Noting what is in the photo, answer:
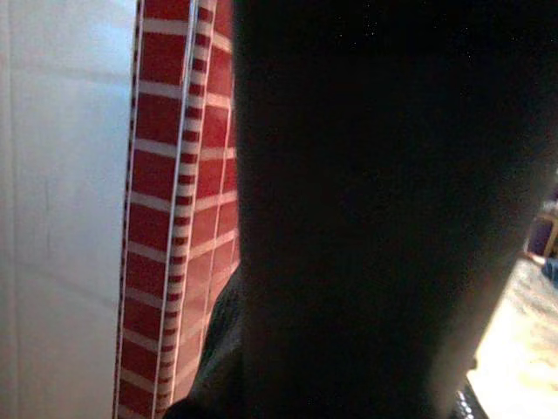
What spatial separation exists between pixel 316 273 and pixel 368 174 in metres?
0.02

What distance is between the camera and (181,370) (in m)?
0.35

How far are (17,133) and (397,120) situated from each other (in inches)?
17.43

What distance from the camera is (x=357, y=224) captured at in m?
0.07

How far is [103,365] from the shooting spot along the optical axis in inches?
15.06

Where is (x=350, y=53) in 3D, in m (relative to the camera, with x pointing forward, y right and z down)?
(0.063, 0.013, -0.027)

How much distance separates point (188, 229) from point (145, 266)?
2.38 inches

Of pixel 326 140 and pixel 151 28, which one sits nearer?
pixel 326 140

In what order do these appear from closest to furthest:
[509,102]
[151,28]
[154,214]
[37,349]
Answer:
[509,102], [151,28], [154,214], [37,349]

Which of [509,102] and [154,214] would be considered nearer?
[509,102]

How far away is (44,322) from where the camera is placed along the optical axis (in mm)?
416

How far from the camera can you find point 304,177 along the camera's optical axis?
65 mm

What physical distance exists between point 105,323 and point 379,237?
1.259 feet

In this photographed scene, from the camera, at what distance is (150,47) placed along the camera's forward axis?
26.1 cm

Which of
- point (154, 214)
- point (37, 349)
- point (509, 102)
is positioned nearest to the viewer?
point (509, 102)

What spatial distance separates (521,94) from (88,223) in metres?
0.38

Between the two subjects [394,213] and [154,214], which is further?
[154,214]

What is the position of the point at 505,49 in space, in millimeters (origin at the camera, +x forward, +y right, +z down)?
(60, 38, -26)

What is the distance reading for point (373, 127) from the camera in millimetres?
63

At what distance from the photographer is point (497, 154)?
0.203 feet

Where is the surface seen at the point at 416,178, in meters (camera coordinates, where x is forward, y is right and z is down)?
(0.064, 0.025, -0.005)

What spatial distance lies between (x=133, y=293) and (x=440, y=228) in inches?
12.77

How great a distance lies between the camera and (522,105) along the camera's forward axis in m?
0.06
